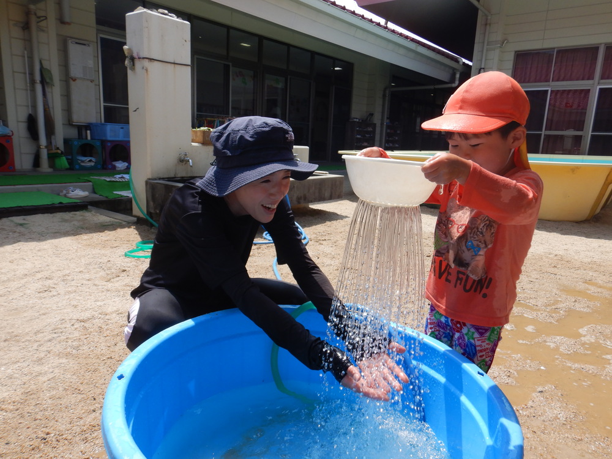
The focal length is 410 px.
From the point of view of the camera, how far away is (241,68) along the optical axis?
873 centimetres

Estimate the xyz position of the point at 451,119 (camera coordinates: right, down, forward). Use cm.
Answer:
(42, -32, 120)

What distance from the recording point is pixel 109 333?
205 cm

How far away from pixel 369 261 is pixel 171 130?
129 inches

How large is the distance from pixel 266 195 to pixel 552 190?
5.41 metres

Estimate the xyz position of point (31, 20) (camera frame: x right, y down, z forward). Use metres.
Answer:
(-3.74, -2.85, 5.64)

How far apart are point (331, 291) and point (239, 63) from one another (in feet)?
26.4

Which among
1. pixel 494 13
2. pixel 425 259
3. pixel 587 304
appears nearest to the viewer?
pixel 587 304

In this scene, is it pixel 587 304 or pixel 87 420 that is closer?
pixel 87 420

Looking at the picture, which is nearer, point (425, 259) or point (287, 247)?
point (287, 247)

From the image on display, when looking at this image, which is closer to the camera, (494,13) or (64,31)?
(64,31)

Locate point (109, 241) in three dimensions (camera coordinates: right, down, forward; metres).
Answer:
(-1.69, 0.10, 3.55)

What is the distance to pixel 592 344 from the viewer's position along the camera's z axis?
2.23m

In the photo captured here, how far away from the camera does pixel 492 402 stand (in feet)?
3.78

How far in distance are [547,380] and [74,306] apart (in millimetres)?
2431

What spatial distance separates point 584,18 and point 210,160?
25.7ft

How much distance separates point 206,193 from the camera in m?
1.46

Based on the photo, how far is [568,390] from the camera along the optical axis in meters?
1.80

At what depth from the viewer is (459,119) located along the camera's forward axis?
1178mm

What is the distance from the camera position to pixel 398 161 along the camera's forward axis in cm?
102

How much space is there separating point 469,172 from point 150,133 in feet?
11.5

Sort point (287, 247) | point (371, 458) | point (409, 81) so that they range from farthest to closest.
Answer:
point (409, 81) > point (287, 247) > point (371, 458)

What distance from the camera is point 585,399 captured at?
1.74 m
